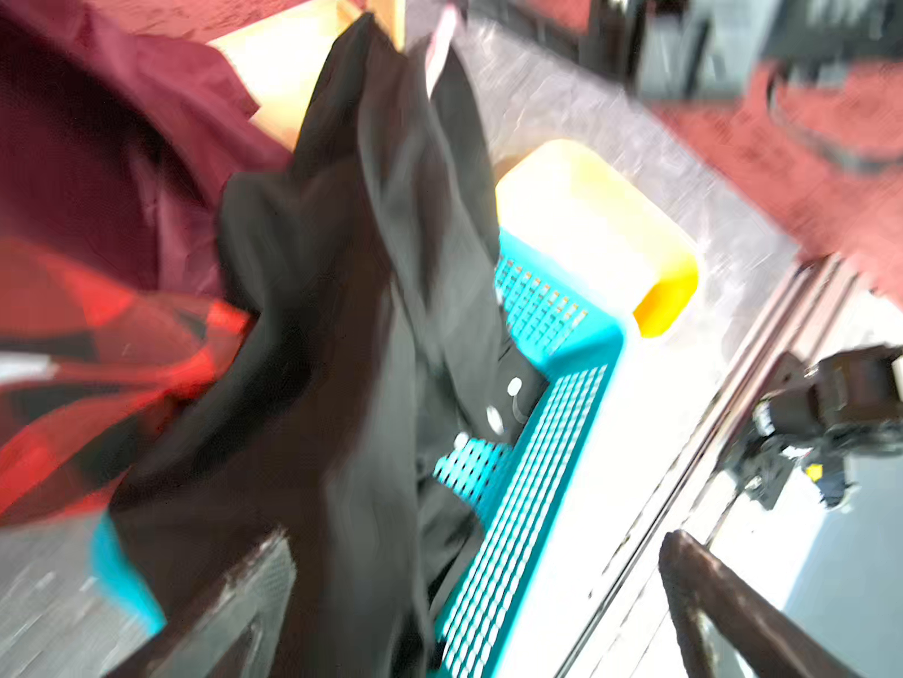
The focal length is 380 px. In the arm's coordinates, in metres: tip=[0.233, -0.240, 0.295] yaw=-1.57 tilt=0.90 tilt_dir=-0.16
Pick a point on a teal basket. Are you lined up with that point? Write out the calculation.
Teal basket: pixel (512, 483)
Spot straight below the gripper: (415, 524)
Error right in the picture ≈ 0.086 m
Error up in the picture ≈ 0.032 m
Picture right, in the arm's axes = (cos(yaw), sin(yaw)) = (cos(-1.57), sin(-1.57)) = (0.001, -1.000)
Picture up, in the arm's axes = (-sin(yaw), cos(yaw)) = (1.000, 0.001)
Move = error right · picture right + error up · picture up = 0.086 · (0.001, -1.000) + 0.032 · (1.000, 0.001) = (0.032, -0.086) m
New position = tip + move = (0.233, -0.240) + (0.032, -0.086) = (0.265, -0.326) m
Distance to move = √(0.032² + (-0.086)²) = 0.092 m
Lined up (within 0.02 m)? 0.092 ≥ 0.02, so no
